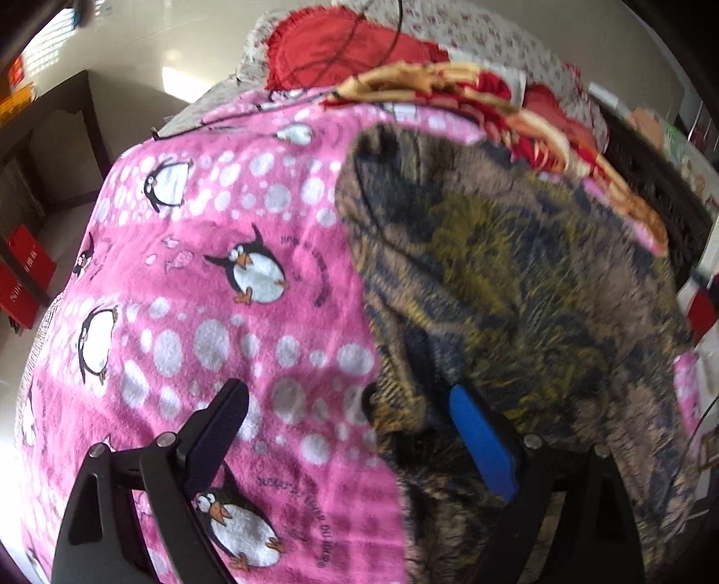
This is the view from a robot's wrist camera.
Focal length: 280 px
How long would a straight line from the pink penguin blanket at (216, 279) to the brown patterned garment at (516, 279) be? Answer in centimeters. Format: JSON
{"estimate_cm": 18.4}
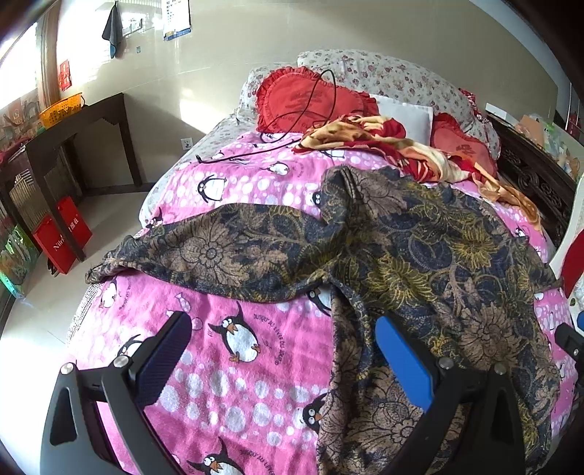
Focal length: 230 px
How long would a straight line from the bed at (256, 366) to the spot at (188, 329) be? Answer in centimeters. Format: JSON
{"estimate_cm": 10.7}
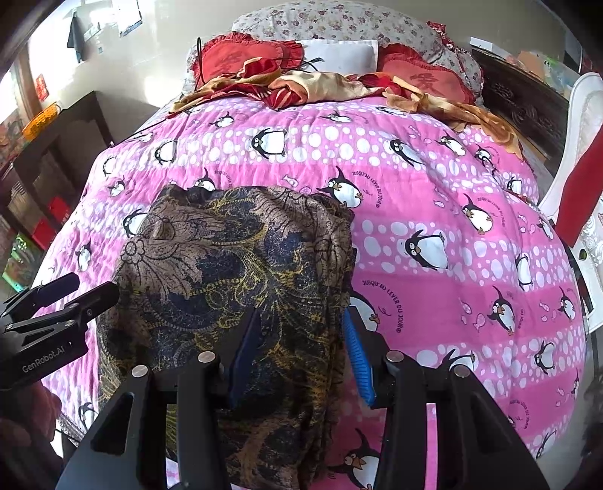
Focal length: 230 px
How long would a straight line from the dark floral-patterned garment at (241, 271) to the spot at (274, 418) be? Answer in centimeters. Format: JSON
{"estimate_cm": 10.9}
